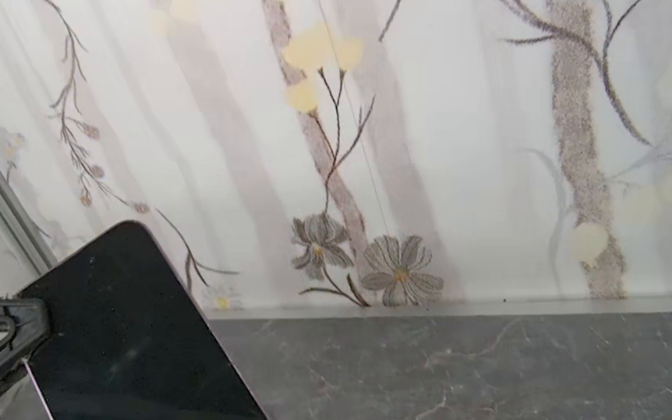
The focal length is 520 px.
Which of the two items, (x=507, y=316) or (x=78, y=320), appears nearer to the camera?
(x=78, y=320)

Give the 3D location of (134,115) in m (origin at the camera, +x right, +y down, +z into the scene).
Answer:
(-0.270, -0.119, 0.670)

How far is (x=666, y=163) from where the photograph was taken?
559 millimetres

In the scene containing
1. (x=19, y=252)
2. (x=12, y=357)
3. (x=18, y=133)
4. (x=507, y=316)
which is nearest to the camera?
(x=12, y=357)

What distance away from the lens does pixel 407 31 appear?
54.4 centimetres

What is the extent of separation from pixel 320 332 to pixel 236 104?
29.1cm

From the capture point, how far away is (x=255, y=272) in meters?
0.763

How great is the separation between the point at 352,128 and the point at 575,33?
22.7 centimetres

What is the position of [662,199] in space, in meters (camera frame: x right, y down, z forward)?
(0.309, -0.012, 0.577)

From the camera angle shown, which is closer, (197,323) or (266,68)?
(197,323)

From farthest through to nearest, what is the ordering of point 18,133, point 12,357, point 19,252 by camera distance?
1. point 19,252
2. point 18,133
3. point 12,357

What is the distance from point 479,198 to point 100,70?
1.592 feet

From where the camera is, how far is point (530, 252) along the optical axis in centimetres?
63.9

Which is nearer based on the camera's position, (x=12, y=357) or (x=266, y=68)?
(x=12, y=357)

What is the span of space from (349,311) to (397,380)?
0.147 metres

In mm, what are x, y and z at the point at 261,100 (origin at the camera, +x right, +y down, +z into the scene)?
(-91, -123, 620)

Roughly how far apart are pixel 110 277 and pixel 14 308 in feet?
0.135

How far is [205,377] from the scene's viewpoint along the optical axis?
20.8 cm

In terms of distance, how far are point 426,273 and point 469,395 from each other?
161 mm

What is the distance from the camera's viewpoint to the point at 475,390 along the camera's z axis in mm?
564

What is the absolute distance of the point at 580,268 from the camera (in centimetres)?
63.4

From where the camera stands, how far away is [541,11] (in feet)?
1.677

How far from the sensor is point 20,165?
0.764 m
